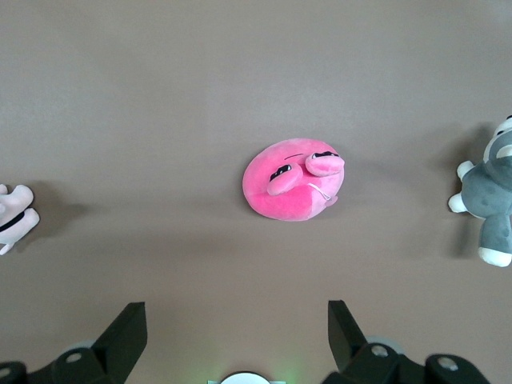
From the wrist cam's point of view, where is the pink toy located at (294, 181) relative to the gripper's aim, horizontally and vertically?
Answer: The end effector points straight at the pink toy located at (294, 181) after shifting 71 mm right and 41 mm up.
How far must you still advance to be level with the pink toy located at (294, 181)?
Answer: Ignoring sideways offset, the pink toy located at (294, 181) is ahead of the fingertips along the gripper's axis by 324 mm.
